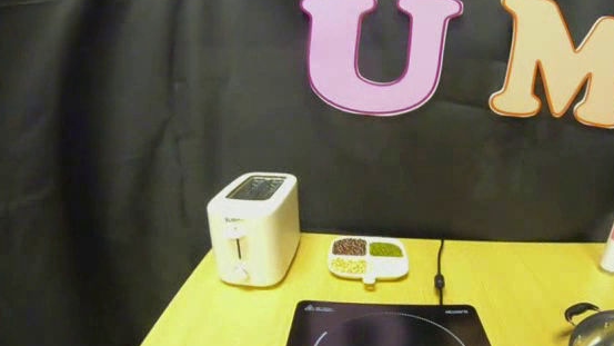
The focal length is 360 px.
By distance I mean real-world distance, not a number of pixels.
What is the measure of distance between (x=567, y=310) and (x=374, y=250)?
0.387 m

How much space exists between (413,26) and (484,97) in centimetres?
21.0

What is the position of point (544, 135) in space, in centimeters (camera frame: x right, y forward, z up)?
(47.5, 60.6, 10.5)

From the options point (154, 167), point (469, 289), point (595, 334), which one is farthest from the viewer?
point (154, 167)

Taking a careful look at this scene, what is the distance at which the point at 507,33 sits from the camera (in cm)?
55.8

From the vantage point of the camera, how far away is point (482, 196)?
679mm

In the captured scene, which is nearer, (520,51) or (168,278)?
(520,51)

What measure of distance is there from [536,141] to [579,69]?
203 millimetres

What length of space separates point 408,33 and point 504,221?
0.501 meters

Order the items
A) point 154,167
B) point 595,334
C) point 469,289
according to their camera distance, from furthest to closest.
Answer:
1. point 154,167
2. point 469,289
3. point 595,334

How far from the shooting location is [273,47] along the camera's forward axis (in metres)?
0.692

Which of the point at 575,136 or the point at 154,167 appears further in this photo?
the point at 154,167

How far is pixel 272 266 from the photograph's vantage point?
1.862 ft

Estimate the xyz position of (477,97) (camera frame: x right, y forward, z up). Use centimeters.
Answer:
(31.8, 61.5, 17.6)

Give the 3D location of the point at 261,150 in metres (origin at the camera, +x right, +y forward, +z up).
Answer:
(-0.098, 0.751, 0.054)

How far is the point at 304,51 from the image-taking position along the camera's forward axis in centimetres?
67.8

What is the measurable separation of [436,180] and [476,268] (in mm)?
220

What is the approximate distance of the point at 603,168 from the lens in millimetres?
585

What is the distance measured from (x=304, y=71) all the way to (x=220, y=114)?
20.8 cm

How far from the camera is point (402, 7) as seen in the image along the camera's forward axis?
0.602 m

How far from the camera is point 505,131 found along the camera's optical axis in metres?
0.627

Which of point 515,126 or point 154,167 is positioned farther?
point 154,167

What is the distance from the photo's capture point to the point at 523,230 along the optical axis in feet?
2.234
